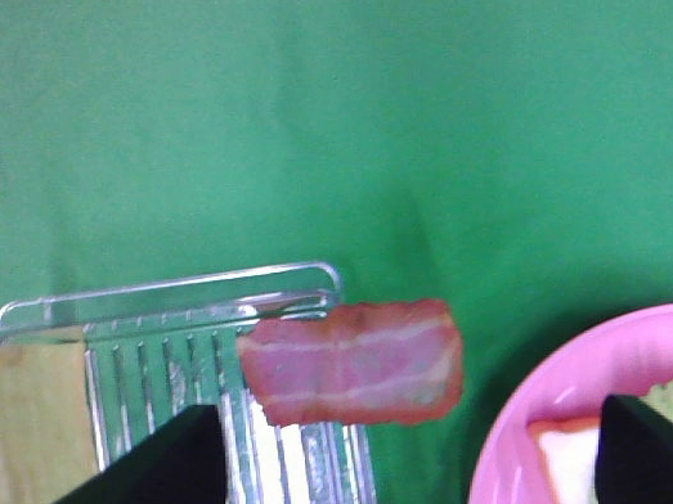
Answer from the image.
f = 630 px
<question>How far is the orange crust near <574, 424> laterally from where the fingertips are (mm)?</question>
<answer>right 76 millimeters</answer>
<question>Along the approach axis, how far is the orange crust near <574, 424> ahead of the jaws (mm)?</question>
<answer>137 millimeters</answer>
